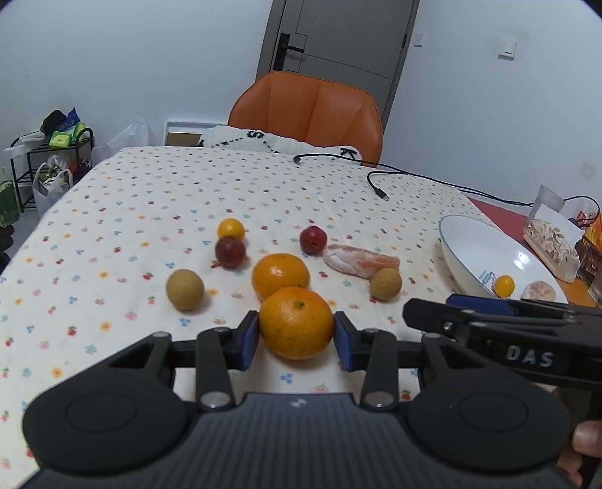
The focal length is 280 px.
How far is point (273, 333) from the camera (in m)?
0.136
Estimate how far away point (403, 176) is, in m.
0.562
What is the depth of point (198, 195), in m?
0.303
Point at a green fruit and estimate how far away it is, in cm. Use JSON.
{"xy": [184, 289], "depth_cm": 16.5}
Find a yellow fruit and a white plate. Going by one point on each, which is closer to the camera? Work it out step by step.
Yellow fruit: pixel (295, 318), depth ≈ 13.5 cm
White plate: pixel (479, 253), depth ≈ 31.7 cm
Depths: 13.5 < 31.7
Closer: yellow fruit
